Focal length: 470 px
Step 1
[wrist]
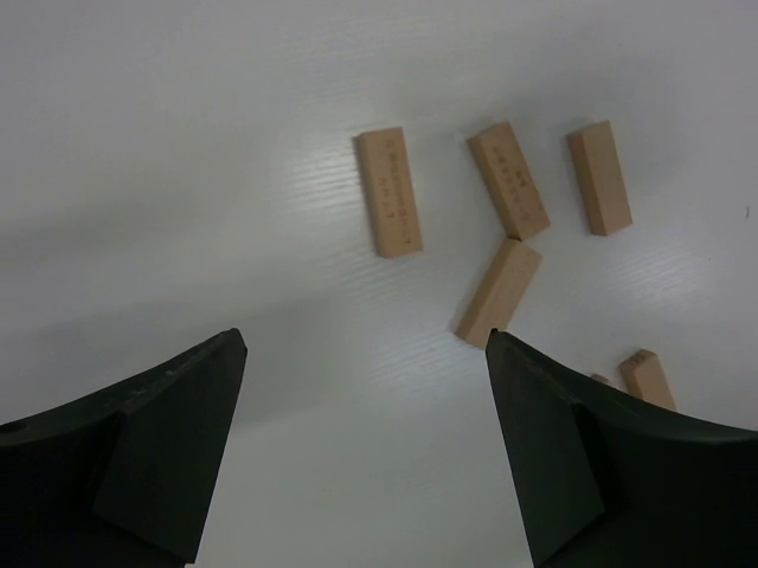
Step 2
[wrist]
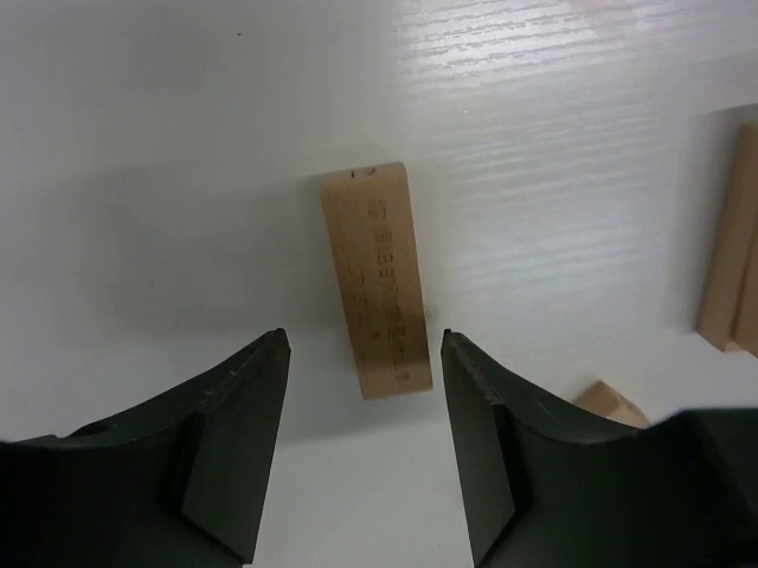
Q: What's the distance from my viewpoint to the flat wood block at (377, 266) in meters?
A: 0.136 metres
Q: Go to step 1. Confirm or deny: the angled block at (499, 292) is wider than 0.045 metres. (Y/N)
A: N
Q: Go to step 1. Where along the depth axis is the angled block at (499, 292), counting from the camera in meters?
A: 0.304 metres
